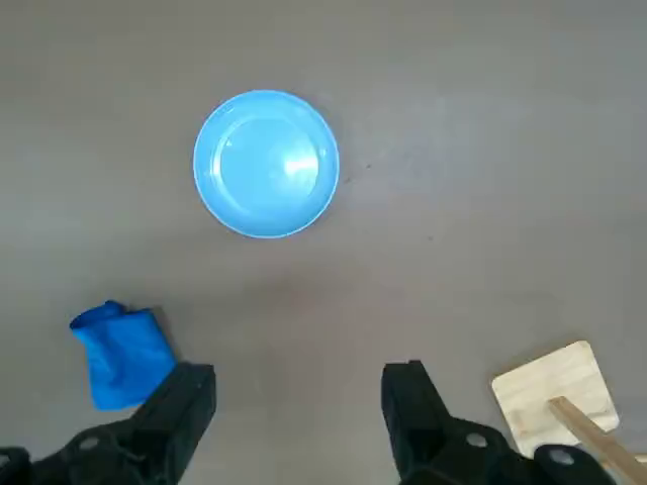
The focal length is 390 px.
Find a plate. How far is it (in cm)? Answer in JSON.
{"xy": [266, 156], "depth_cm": 54.2}
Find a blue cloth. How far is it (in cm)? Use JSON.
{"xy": [131, 359], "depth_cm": 56.4}
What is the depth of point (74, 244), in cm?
56.6
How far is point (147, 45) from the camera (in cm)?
52.4
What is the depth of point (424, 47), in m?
0.527
